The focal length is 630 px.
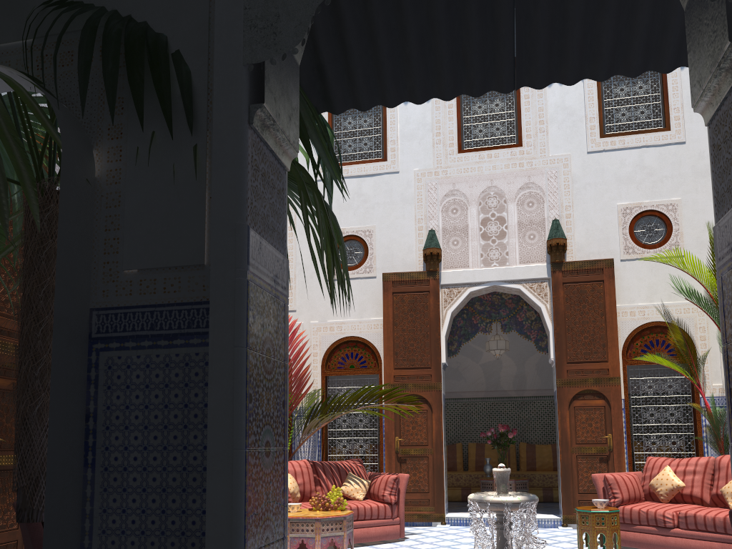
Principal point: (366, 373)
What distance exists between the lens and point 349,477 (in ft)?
17.6

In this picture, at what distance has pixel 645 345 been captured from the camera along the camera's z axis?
5887 mm

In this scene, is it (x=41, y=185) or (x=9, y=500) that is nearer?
(x=41, y=185)

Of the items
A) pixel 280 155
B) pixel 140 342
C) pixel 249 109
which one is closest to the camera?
pixel 249 109

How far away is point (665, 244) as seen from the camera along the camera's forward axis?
19.4ft

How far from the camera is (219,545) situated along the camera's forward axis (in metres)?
1.37

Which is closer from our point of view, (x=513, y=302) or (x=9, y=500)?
(x=9, y=500)

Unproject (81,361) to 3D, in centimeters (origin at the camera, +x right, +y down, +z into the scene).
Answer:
(-82, -3, 180)

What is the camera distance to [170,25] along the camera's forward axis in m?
1.88

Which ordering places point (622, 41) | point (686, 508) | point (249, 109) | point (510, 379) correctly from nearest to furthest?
point (249, 109) < point (622, 41) < point (686, 508) < point (510, 379)

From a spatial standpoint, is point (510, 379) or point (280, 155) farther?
point (510, 379)

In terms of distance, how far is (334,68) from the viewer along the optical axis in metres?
2.39

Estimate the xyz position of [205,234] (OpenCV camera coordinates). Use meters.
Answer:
(-0.46, -0.40, 1.79)

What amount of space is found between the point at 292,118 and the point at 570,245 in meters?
4.95

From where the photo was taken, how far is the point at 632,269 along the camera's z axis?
19.6 feet

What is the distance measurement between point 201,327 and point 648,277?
17.3 feet

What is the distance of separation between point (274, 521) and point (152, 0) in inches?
62.9

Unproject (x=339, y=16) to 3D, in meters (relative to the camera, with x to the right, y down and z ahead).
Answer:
(-0.09, -1.27, 2.23)

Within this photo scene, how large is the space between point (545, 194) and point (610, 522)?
3372mm

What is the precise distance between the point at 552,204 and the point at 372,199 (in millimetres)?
1822

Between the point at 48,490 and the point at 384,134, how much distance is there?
5847 millimetres

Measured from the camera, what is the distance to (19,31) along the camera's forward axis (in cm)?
200

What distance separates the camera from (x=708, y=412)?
196 inches
